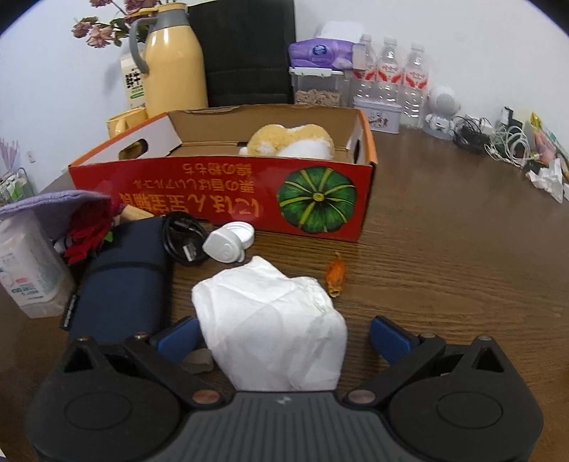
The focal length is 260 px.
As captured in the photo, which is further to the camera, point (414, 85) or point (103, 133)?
point (103, 133)

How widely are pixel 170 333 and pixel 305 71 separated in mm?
530

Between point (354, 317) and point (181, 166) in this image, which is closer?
point (354, 317)

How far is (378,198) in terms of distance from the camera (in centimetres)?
27.6

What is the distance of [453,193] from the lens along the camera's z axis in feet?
0.962

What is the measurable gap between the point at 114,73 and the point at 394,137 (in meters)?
0.913

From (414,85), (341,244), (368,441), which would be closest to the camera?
(368,441)

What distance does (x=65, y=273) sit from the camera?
0.534ft

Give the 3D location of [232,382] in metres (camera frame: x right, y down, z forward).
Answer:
(-0.029, 0.068, 0.130)

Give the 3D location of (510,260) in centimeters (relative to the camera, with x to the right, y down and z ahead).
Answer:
(23.0, 0.4, 19.8)

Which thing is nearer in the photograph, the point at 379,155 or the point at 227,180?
the point at 227,180

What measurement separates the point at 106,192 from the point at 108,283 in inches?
5.67

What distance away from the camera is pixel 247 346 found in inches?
5.00

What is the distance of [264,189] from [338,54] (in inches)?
15.92

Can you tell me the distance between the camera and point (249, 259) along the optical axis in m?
0.204

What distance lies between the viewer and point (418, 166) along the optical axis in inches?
14.02

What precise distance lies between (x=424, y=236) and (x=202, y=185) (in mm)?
203

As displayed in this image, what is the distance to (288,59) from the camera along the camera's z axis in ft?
1.476

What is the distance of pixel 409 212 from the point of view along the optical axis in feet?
0.835

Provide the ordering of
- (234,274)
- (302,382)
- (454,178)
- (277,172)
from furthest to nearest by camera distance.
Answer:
(454,178) → (277,172) → (234,274) → (302,382)

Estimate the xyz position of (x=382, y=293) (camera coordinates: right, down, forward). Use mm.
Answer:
(68, 26, 178)

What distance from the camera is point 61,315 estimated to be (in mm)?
155

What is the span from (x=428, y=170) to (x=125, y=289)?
40.4 cm
